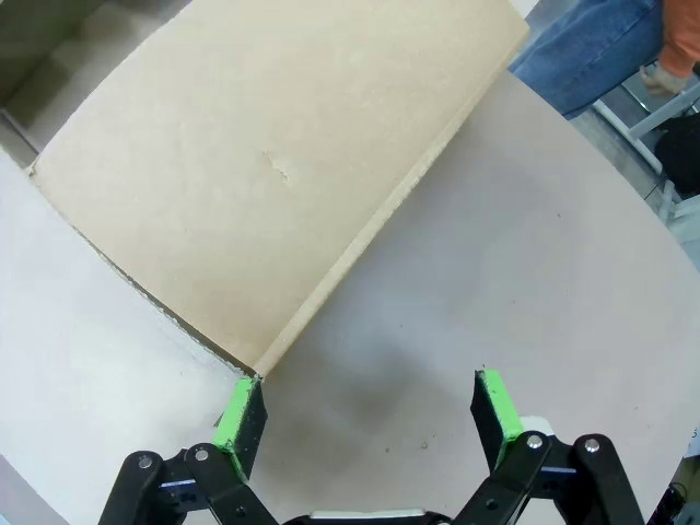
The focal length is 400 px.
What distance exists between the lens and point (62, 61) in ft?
0.98

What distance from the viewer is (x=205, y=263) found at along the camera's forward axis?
0.15 m

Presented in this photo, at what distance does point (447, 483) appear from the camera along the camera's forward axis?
0.756 ft

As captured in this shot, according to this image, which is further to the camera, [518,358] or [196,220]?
[518,358]

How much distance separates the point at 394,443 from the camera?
9.27 inches

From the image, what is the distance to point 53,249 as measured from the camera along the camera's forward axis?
6.12 inches

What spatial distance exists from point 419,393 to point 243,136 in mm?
180

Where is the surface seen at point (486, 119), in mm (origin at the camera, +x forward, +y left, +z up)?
(268, -106, 115)

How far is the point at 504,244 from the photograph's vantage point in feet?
0.83

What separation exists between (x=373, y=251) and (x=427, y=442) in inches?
5.03

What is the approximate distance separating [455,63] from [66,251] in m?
0.21

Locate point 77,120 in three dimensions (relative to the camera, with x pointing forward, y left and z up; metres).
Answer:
(0.147, 0.124, 0.072)

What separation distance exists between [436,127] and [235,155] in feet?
0.30

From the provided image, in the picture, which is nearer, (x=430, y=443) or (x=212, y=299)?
(x=212, y=299)

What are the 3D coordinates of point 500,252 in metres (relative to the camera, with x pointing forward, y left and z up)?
(0.253, -0.105, 0.015)

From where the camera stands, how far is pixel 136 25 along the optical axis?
29.9cm

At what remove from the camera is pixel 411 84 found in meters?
0.17

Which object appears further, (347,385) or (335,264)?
(347,385)

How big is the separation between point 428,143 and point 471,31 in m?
0.08

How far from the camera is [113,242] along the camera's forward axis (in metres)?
0.15

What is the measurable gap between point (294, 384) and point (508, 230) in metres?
0.17
